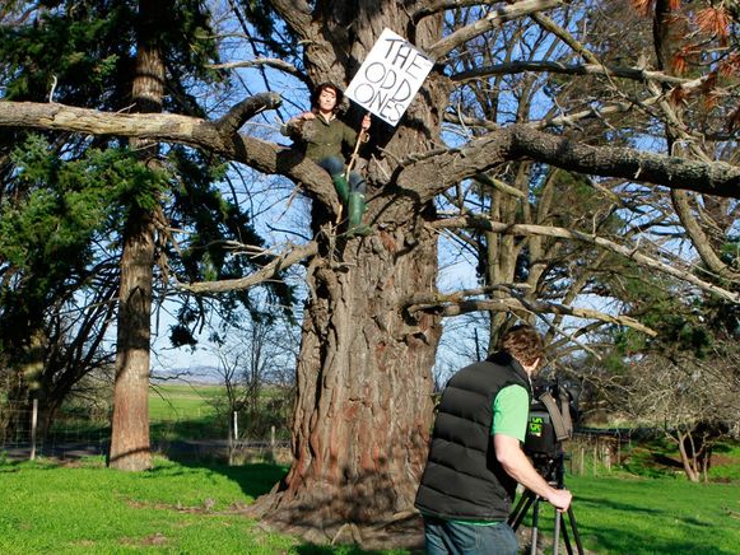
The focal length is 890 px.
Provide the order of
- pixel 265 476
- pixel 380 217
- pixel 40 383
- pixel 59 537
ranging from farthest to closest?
pixel 40 383, pixel 265 476, pixel 380 217, pixel 59 537

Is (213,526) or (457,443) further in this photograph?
(213,526)

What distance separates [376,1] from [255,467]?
8.21 meters

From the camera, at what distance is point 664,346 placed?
1611 cm

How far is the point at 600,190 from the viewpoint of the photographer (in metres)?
9.49

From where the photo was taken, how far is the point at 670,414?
25.1 metres

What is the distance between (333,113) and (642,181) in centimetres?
292

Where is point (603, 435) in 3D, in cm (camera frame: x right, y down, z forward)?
(781, 532, 2994)

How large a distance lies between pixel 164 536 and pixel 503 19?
5.45 m

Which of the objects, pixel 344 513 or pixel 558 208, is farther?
pixel 558 208

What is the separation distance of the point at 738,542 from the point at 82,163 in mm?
9404

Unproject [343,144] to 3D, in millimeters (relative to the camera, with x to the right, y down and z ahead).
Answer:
(-250, -1243, 8310)

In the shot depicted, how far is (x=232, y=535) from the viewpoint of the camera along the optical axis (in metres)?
7.39

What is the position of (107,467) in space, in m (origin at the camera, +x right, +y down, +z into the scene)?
(-4.12, 2.99, 13.93)

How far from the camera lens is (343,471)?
26.1ft

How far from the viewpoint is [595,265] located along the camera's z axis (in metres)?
22.4

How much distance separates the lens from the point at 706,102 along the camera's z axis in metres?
7.97

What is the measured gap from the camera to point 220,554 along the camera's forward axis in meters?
6.57

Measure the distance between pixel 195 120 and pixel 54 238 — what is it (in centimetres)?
518

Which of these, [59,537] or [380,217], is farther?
[380,217]

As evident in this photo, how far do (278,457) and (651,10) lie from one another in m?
12.4

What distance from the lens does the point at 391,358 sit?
8.18m

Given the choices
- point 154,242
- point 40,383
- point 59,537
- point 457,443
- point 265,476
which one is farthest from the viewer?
point 40,383
